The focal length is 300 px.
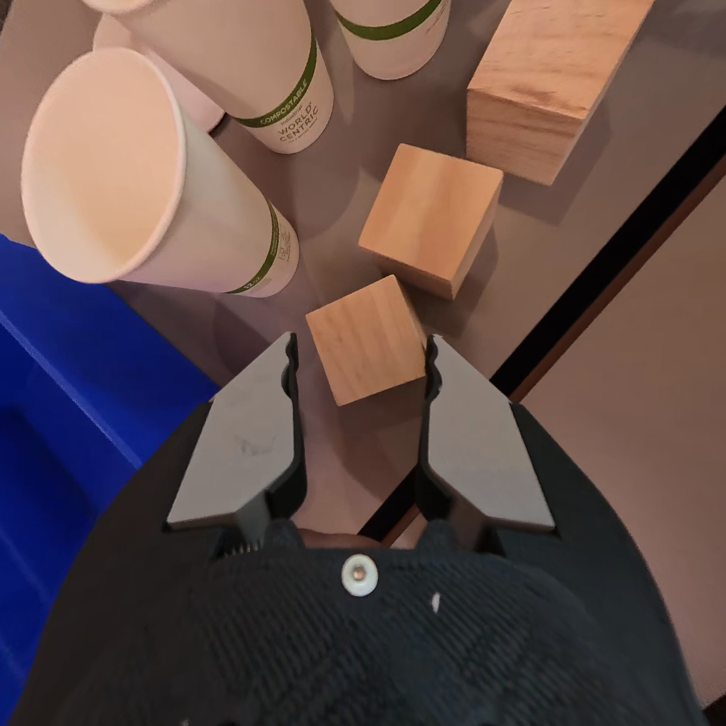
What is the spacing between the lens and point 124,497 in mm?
65

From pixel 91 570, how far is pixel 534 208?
22.3 centimetres

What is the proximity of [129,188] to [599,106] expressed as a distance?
252 mm

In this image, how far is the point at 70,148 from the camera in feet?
0.455

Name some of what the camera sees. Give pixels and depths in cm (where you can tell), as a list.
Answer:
- bigger block (542, 90): 12.6 cm
- blue bin (58, 393)
- small wooden cube (365, 338): 15.0 cm

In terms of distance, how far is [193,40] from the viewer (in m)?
0.129

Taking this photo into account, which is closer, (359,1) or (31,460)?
(359,1)

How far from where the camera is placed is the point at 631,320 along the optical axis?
159 millimetres

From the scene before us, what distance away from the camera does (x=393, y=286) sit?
5.74 inches

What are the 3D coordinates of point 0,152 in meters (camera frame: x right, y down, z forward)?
(-0.374, -0.217, 0.314)

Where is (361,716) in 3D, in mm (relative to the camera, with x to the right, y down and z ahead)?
(0, 43, 37)

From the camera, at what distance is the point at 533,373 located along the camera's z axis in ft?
0.574

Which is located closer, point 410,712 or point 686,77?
point 410,712

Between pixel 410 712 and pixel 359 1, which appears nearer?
pixel 410 712

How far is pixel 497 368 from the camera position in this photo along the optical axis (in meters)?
0.178

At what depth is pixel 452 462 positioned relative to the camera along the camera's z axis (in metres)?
0.073

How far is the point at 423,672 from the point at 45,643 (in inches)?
2.19

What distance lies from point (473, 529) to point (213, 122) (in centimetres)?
30.6
